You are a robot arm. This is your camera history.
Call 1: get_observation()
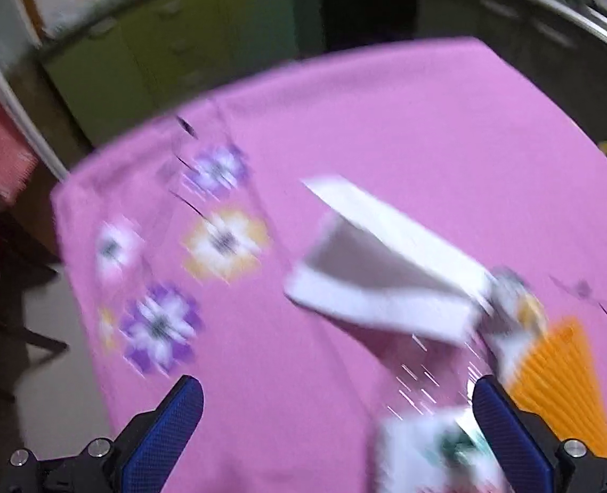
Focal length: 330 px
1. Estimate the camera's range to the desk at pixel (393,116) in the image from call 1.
320 mm
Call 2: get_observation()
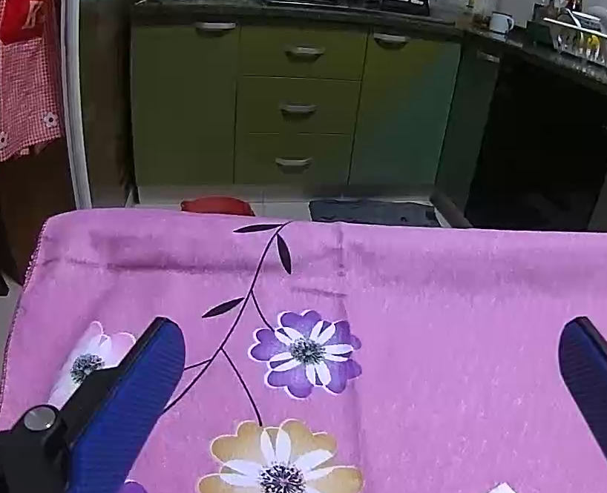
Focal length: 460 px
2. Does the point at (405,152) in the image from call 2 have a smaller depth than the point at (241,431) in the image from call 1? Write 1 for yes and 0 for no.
0
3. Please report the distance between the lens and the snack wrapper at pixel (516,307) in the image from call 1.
163 mm
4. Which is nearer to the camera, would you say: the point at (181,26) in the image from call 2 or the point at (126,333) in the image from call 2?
the point at (126,333) in the image from call 2
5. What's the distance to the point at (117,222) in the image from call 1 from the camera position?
292 mm
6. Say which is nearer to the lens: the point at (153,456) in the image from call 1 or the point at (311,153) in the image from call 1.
the point at (153,456) in the image from call 1
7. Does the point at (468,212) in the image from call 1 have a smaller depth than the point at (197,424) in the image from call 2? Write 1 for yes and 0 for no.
0
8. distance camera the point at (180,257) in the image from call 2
306 mm
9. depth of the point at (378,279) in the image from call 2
308 mm
